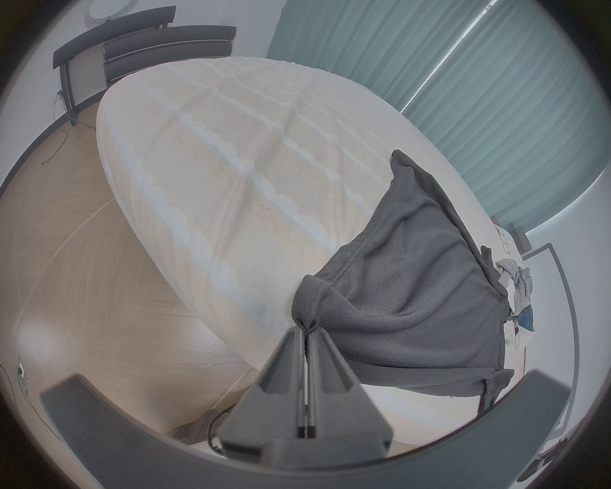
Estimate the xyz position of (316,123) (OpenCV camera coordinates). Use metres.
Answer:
(0.017, -0.191, 0.223)

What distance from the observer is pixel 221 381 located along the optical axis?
1.155 feet

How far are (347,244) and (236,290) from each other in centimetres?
9.7

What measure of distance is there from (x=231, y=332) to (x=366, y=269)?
116 millimetres

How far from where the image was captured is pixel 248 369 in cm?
39.5

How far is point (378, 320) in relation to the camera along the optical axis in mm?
116

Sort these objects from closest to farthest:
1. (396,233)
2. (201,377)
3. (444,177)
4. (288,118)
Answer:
1. (396,233)
2. (288,118)
3. (201,377)
4. (444,177)

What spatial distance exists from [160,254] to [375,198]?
231mm

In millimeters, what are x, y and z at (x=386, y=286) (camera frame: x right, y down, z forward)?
(71, 36, 133)

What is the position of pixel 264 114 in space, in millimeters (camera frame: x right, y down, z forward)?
(-54, -175, 182)

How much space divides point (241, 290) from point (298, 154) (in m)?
0.153

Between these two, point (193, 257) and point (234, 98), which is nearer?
point (193, 257)

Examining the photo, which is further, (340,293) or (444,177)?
(444,177)

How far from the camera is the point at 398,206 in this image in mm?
188

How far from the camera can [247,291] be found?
0.102m

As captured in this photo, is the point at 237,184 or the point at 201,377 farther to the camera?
the point at 201,377

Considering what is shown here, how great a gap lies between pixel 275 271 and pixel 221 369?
473mm

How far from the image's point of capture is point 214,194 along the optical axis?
0.115 meters

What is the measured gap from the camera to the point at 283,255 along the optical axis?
118 millimetres

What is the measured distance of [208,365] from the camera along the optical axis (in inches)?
14.13

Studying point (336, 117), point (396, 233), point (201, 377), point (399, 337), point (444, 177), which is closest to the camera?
point (399, 337)

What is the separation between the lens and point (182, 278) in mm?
102

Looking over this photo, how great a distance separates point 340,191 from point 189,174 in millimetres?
146
